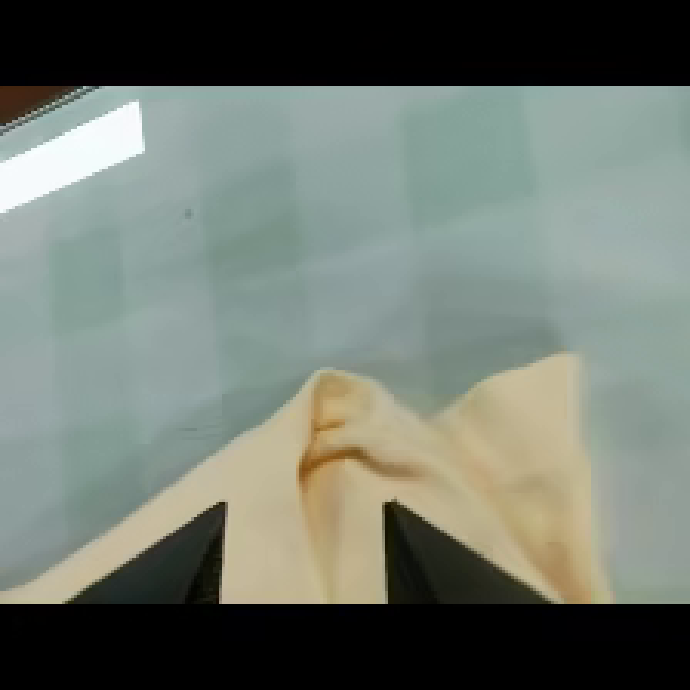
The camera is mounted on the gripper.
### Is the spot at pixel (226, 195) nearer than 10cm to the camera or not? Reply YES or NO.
NO

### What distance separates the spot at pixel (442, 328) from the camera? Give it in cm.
23.7cm

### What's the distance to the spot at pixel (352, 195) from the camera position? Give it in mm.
254mm

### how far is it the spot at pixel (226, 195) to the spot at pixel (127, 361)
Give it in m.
0.080m

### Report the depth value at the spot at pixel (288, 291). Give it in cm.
26.4cm

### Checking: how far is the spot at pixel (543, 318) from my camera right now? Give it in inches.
8.8in

